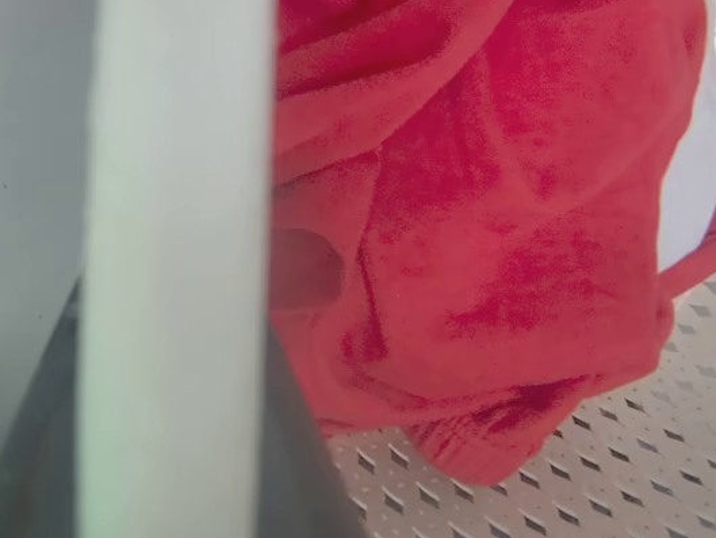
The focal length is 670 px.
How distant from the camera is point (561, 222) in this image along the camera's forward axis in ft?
0.671

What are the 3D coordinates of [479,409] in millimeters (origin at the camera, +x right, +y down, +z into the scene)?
(37, 45, 239)

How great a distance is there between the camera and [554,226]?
0.205 meters

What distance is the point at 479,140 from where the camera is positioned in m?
0.177

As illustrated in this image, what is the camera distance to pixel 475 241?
19.0 centimetres

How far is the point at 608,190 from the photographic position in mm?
205

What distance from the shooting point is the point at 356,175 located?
175 millimetres

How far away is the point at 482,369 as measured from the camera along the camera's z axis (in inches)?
8.15

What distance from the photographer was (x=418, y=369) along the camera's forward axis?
202 millimetres

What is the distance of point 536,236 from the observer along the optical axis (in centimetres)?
20.3
